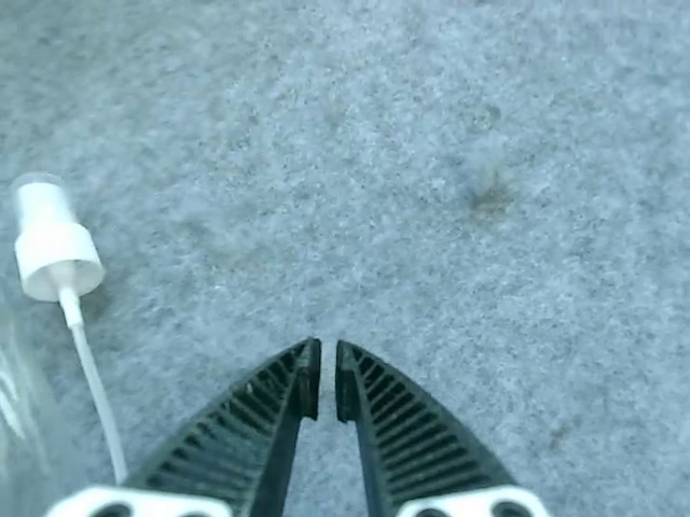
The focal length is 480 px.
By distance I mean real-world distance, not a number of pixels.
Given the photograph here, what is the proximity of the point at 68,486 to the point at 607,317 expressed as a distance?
0.17 m

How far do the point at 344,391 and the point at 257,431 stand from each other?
0.085ft

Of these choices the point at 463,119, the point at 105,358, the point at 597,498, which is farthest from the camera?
the point at 463,119

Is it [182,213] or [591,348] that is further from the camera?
[182,213]

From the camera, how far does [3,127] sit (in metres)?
0.19

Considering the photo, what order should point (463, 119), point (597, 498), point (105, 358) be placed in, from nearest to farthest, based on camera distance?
point (597, 498)
point (105, 358)
point (463, 119)

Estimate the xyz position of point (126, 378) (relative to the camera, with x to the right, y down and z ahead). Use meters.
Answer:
(-0.072, 0.038, 0.153)

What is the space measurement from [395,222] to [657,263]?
8.7cm

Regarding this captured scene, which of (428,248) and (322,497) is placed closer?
(322,497)

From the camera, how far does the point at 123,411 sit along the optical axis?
15.0 centimetres

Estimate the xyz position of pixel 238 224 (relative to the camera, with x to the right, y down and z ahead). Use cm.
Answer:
(-4.2, -1.2, 17.2)

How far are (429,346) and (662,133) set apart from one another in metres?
0.12

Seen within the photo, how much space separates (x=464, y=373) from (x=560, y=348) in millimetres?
31

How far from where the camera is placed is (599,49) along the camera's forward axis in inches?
7.70

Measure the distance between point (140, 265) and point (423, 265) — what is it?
0.10 m

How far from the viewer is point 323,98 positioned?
0.19 m

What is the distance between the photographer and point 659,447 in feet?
0.46

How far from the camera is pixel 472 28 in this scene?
202 mm

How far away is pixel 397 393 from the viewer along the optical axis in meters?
0.11

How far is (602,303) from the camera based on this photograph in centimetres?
15.7

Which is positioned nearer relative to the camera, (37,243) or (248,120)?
(37,243)

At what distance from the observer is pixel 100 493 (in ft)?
0.24

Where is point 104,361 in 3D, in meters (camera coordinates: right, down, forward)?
(-0.081, 0.033, 0.156)
